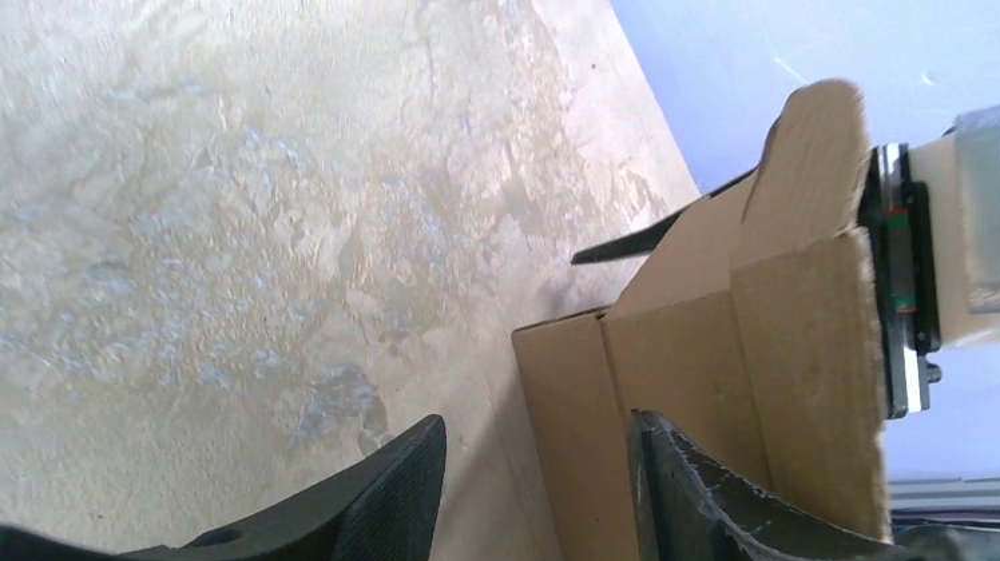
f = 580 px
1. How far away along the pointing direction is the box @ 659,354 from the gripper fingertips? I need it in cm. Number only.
1.7
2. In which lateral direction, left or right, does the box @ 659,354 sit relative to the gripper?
right
